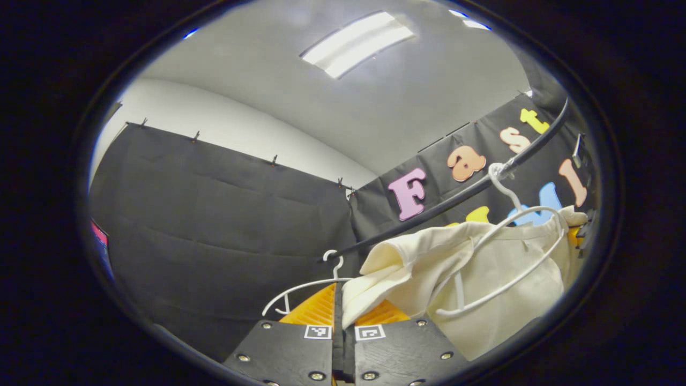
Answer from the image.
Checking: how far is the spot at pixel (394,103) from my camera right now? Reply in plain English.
From the lens, the spot at pixel (394,103) is about 1.86 m away.
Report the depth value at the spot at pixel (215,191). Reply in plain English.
The camera sees the spot at pixel (215,191) at a depth of 0.72 m.
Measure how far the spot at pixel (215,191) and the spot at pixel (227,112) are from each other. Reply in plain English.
The vector from the spot at pixel (215,191) to the spot at pixel (227,112) has a length of 1.21 m.
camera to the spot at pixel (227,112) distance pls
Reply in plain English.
The spot at pixel (227,112) is at a depth of 1.29 m.
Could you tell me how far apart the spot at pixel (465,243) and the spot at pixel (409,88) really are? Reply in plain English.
The segment joining the spot at pixel (465,243) and the spot at pixel (409,88) has a length of 2.27 m.
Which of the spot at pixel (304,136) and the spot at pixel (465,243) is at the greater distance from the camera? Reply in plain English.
Of the spot at pixel (304,136) and the spot at pixel (465,243), the more remote from the camera is the spot at pixel (304,136).
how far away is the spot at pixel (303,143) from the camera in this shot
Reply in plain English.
The spot at pixel (303,143) lies at roughly 1.90 m from the camera.
